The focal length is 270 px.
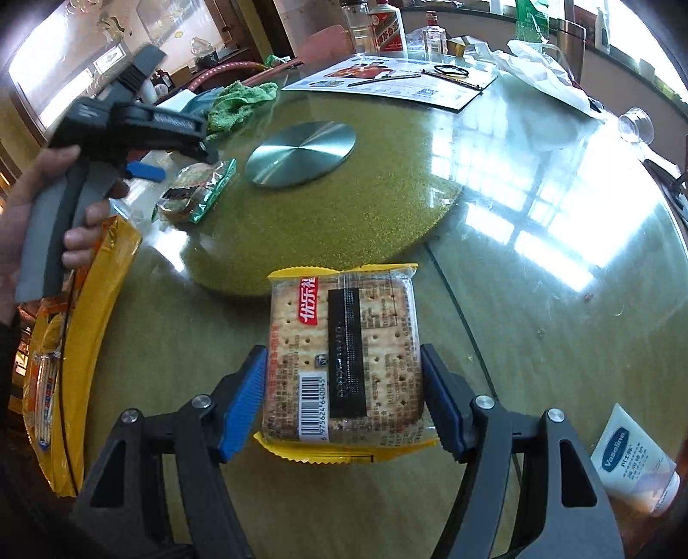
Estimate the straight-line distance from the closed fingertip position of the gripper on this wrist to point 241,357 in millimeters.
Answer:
85

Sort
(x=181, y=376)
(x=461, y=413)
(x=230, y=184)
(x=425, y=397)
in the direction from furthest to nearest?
(x=230, y=184) → (x=181, y=376) → (x=425, y=397) → (x=461, y=413)

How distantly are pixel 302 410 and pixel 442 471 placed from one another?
90 mm

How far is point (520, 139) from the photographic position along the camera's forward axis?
19.4 cm

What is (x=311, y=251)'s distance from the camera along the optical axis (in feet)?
0.587

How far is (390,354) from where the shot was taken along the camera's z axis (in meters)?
0.101

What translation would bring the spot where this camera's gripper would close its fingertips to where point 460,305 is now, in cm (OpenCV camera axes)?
(7.4, -2.3, 2.6)

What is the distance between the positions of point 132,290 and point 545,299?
0.394 m

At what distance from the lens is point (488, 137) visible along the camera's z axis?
20.1 centimetres

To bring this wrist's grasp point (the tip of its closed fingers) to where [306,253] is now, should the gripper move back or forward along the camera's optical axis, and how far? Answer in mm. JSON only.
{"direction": "forward", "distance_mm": 50}

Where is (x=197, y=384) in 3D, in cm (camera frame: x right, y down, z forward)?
(-10.9, 7.7, 16.9)

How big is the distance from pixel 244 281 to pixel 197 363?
0.077m

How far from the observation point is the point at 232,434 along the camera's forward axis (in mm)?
65

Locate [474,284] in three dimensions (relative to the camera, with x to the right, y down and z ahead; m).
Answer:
(0.087, 0.001, 0.158)

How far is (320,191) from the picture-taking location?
20.6cm

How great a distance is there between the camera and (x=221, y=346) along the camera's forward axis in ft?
0.589

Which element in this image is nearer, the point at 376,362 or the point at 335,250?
the point at 376,362

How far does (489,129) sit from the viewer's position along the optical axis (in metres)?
0.207

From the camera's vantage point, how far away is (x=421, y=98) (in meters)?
0.252

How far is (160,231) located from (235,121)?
0.194 metres

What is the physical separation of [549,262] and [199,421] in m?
0.218

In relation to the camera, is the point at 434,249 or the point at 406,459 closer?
the point at 406,459

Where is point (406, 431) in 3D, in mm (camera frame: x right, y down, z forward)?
(25, 57, 88)

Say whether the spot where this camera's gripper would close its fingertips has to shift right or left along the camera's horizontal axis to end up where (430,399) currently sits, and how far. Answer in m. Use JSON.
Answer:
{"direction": "right", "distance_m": 0.031}

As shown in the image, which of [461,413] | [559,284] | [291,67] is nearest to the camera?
[461,413]

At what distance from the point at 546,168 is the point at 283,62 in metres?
0.651
